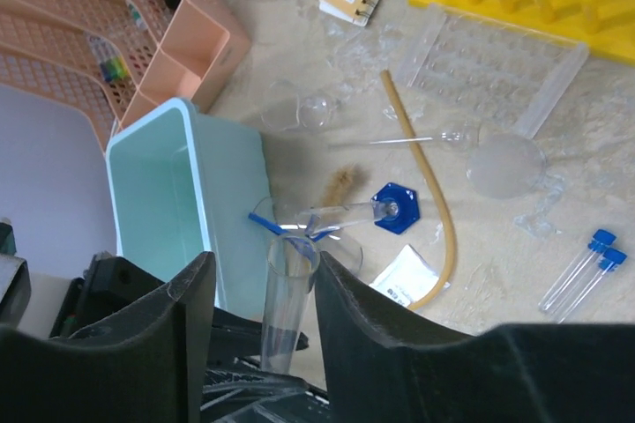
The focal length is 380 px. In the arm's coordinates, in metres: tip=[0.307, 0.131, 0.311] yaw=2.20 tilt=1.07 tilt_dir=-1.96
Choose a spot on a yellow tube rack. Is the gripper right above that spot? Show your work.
Yellow tube rack: at (594, 22)
Where the gripper would land: (481, 221)
Error right in the picture ≈ 0.079 m
Error up in the picture ≈ 0.155 m
Picture right, in the arm's axes = (cos(yaw), sin(yaw)) = (cos(2.20), sin(2.20)) = (-0.589, 0.808)
Picture up, in the arm's axes = (-sin(yaw), cos(yaw)) = (-0.808, -0.589)
Move = error right × picture right + error up × picture up = 0.079 × (-0.589, 0.808) + 0.155 × (-0.808, -0.589) = (-0.172, -0.027) m
Goal = tip + move = (0.307, 0.131) + (-0.172, -0.027) = (0.135, 0.104) m
Distance to move = √((-0.172)² + (-0.027)²) = 0.174 m
Lined up (within 0.02 m)? 0.174 ≥ 0.02, so no
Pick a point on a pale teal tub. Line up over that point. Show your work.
Pale teal tub: at (205, 180)
Where the gripper would land: (481, 221)
Error right in the picture ≈ -0.243 m
Error up in the picture ≈ 0.041 m
Picture right, in the arm's axes = (cos(yaw), sin(yaw)) = (cos(2.20), sin(2.20)) = (-0.589, 0.808)
Picture up, in the arm's axes = (-sin(yaw), cos(yaw)) = (-0.808, -0.589)
Move = error right × picture right + error up × picture up = -0.243 × (-0.589, 0.808) + 0.041 × (-0.808, -0.589) = (0.110, -0.220) m
Goal = tip + move = (0.307, 0.131) + (0.110, -0.220) = (0.417, -0.089) m
Distance to move = √(0.110² + (-0.220)²) = 0.246 m
Already lined up (within 0.02 m)? 0.246 ≥ 0.02, so no
